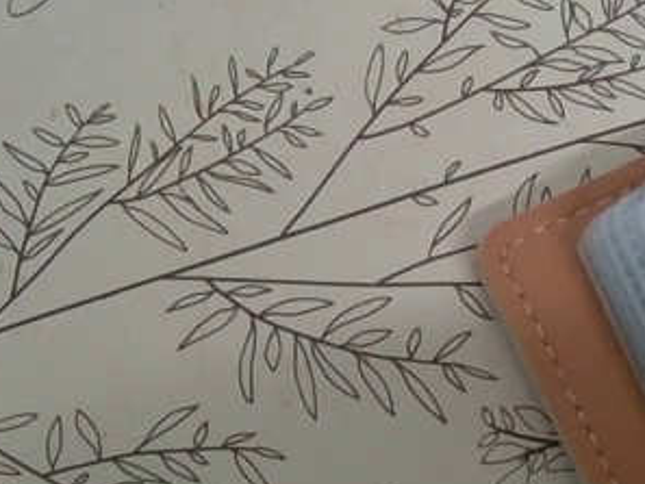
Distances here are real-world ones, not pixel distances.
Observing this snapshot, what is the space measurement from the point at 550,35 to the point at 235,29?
1.68 inches

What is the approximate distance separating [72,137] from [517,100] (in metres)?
0.059

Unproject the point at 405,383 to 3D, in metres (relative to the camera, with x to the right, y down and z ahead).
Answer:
(0.011, 0.018, 0.108)

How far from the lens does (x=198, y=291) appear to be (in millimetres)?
111

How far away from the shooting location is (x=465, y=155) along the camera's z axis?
11.2cm

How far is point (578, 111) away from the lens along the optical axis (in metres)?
0.113

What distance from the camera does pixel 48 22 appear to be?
0.119 m

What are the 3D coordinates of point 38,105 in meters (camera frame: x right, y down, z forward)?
(-0.037, -0.018, 0.117)

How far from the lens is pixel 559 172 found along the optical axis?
11.1 cm

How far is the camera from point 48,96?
117 mm

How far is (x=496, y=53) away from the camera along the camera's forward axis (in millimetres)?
115

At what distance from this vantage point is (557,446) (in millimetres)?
105

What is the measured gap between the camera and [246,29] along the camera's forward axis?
0.117 metres

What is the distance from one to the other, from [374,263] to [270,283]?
0.045ft

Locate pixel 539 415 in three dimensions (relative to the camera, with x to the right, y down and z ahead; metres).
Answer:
(0.028, 0.022, 0.106)
